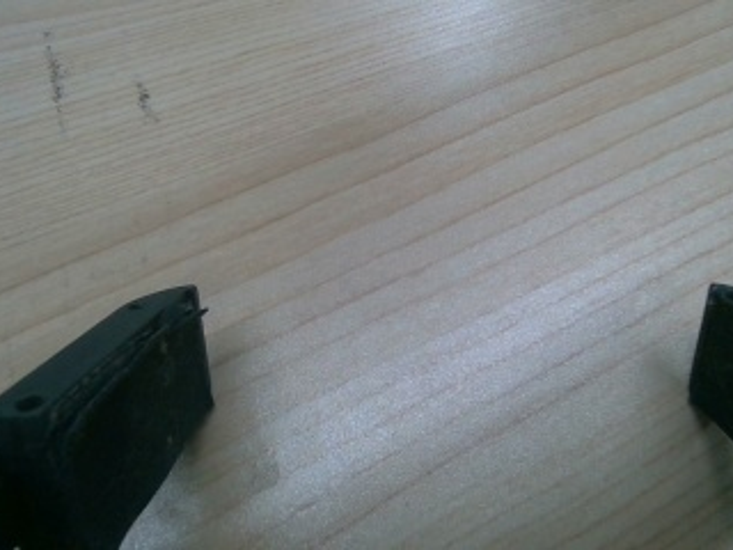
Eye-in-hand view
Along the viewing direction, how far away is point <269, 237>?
It's roughly 113mm from the lens.

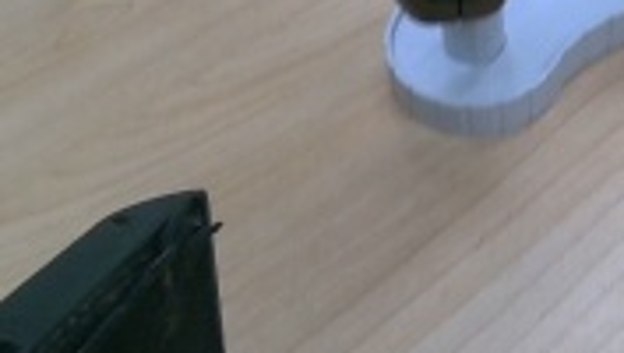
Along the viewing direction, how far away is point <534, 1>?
It's roughly 243mm from the lens.

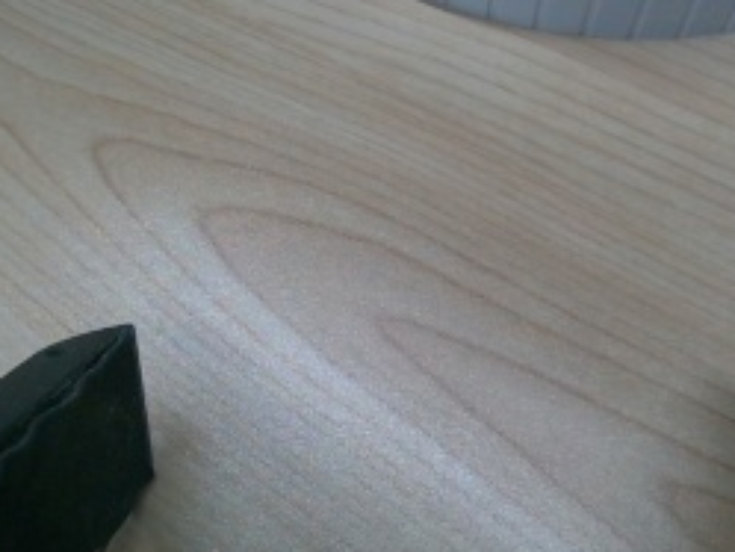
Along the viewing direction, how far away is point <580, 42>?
It's roughly 136mm from the lens.

